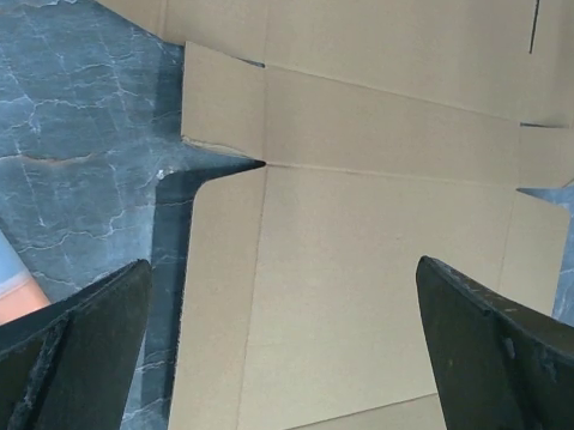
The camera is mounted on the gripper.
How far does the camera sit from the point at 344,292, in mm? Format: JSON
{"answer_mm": 338}

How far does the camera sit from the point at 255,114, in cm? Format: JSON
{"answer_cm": 28.2}

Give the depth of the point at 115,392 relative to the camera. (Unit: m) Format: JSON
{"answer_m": 0.118}

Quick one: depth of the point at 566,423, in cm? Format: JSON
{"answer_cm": 6.9}

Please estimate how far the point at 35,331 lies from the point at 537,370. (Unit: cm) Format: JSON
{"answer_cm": 8.8}

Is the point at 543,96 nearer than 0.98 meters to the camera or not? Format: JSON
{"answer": true}

